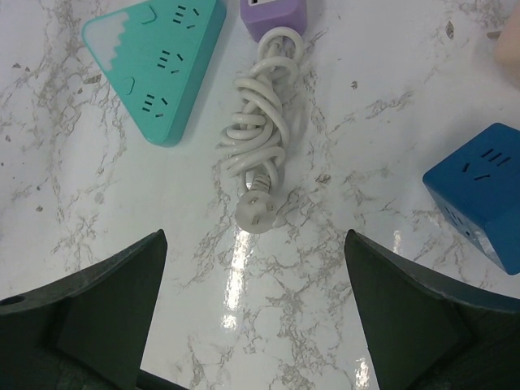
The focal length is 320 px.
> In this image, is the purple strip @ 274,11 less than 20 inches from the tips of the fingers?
Yes.
